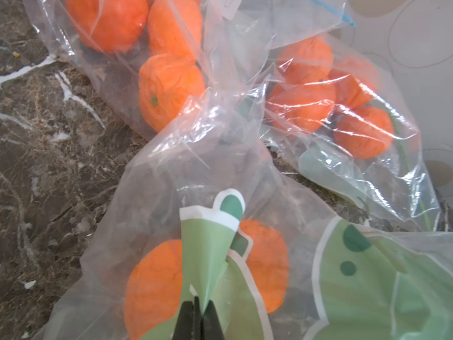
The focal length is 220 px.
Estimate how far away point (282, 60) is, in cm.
22.9
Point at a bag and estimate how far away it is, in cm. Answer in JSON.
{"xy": [340, 128], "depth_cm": 24.9}
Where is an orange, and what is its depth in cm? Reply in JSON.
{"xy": [110, 32], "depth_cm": 18.4}
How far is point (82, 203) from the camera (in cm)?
19.2
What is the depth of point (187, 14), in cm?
20.6
